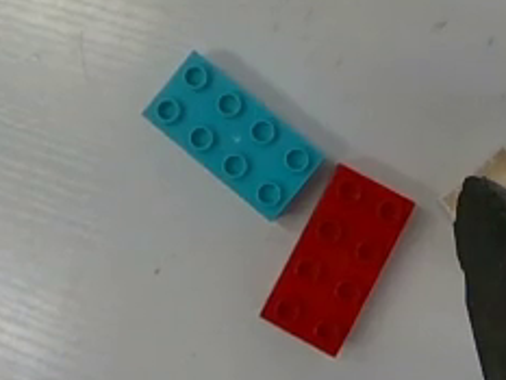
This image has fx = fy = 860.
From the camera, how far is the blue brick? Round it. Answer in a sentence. It's 12in away.
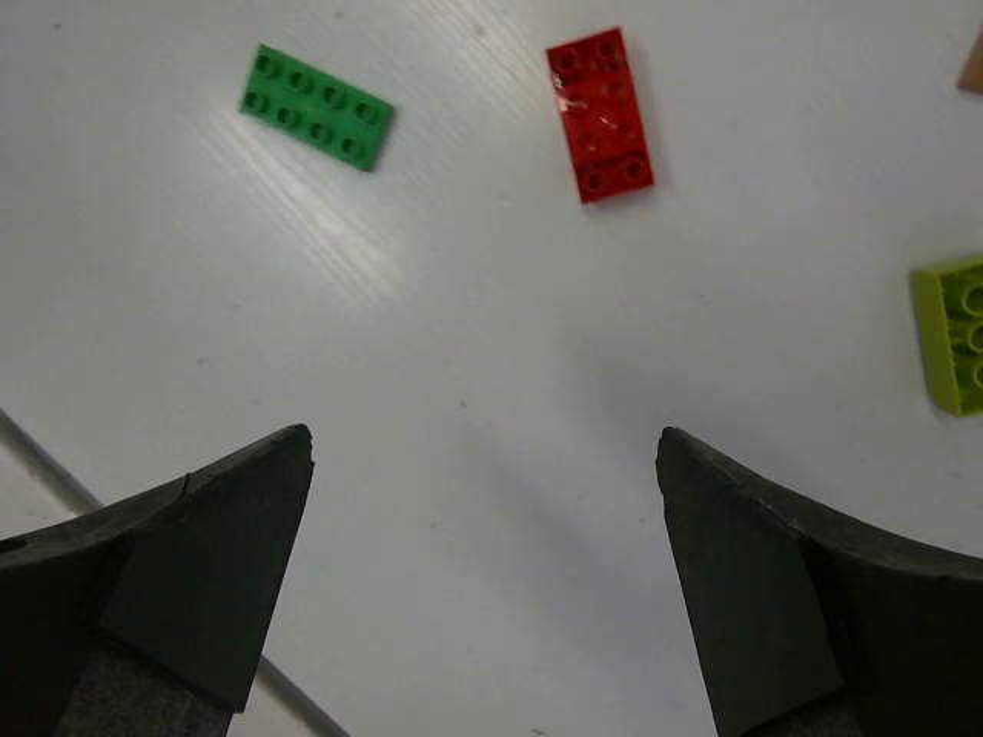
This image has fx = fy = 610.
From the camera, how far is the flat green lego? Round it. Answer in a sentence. It's 10in away.
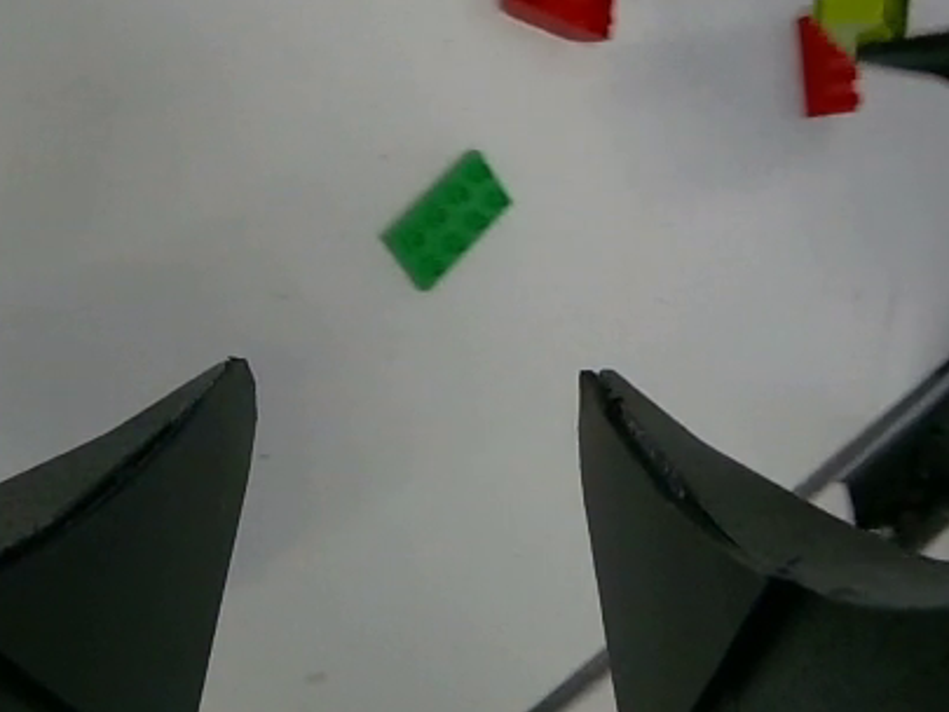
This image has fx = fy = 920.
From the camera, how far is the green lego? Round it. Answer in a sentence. It's 16in away.
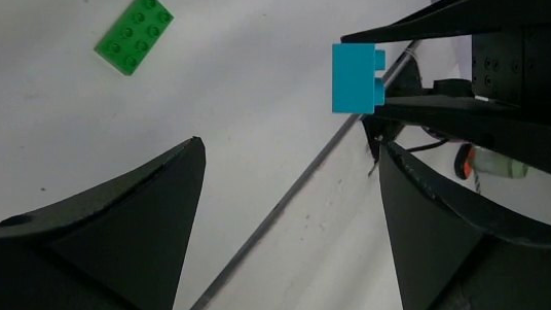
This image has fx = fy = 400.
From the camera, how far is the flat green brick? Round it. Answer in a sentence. It's 12in away.
